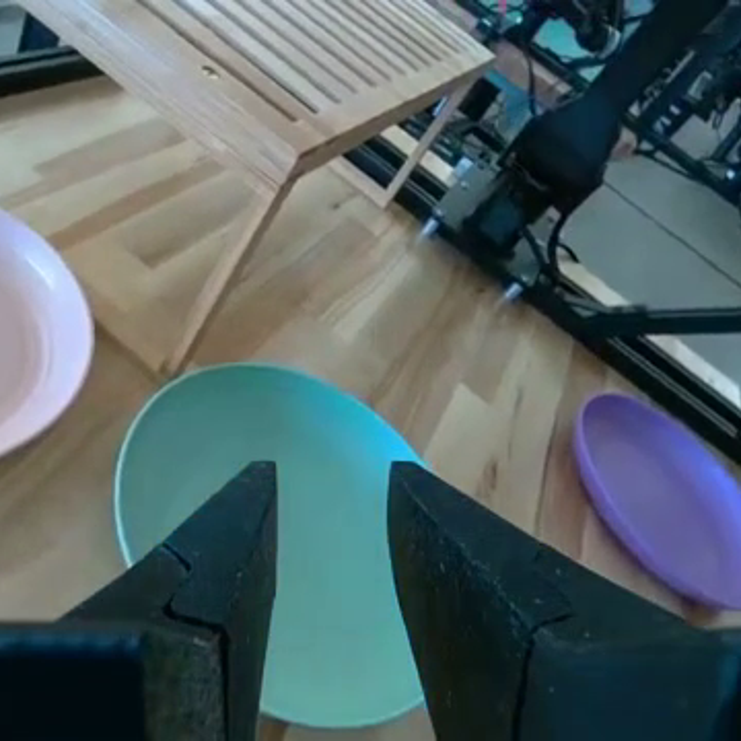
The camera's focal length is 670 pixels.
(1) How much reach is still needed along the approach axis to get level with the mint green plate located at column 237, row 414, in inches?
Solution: About 10.2 in
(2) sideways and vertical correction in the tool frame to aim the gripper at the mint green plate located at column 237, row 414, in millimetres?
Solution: 36 mm left; 97 mm down
